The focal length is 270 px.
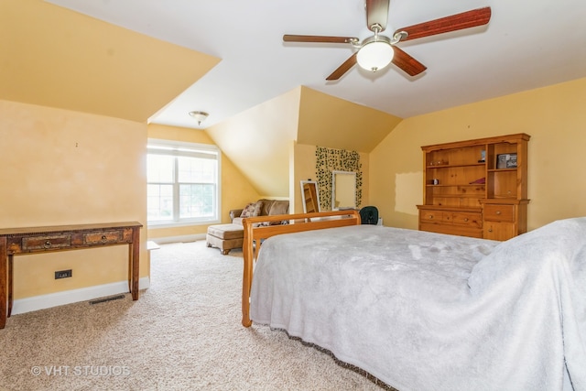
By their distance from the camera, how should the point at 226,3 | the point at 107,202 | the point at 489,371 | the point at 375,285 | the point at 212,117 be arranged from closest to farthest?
1. the point at 489,371
2. the point at 375,285
3. the point at 226,3
4. the point at 107,202
5. the point at 212,117

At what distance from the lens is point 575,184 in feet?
11.6

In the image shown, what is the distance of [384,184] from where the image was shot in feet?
19.0

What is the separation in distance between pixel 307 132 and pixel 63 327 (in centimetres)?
398

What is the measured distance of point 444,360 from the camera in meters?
1.16

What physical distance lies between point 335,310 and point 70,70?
126 inches

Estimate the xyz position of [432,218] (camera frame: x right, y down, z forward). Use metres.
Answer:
(2.44, 0.40, 4.64)

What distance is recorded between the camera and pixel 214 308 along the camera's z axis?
9.04 feet

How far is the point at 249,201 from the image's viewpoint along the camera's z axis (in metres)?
7.36

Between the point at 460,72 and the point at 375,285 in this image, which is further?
the point at 460,72

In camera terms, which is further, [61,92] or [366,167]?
[366,167]

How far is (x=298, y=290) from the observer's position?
6.10 feet

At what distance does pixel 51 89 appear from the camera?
263 centimetres

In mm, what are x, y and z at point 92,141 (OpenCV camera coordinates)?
(-2270, -613, 3010)

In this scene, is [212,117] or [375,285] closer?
[375,285]

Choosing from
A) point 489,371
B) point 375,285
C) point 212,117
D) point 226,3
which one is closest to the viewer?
point 489,371

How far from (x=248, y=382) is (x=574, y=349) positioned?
5.24ft

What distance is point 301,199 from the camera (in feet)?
16.2

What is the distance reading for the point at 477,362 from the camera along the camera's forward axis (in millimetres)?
1087

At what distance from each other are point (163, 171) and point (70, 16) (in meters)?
4.16

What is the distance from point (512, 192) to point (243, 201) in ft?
18.7

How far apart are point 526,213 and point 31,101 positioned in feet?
20.9

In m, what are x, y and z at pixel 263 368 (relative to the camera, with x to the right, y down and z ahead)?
(-0.20, 1.18, 1.80)
